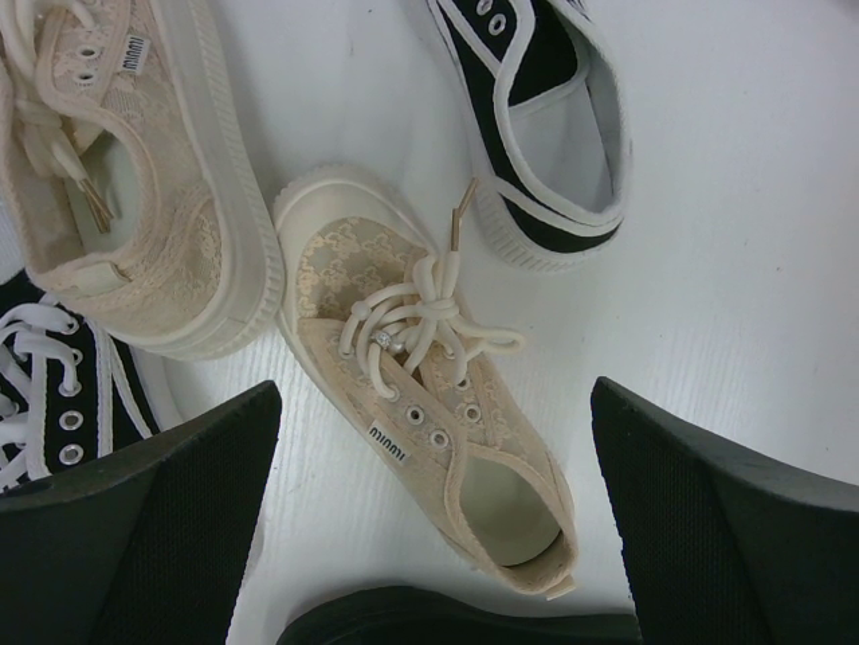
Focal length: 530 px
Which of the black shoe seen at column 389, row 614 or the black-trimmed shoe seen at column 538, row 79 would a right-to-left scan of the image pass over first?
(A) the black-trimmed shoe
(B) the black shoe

A

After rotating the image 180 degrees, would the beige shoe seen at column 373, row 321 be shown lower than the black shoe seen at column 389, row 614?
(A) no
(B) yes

B

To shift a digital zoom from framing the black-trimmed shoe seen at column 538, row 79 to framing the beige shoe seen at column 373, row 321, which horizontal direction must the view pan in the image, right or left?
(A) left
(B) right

A

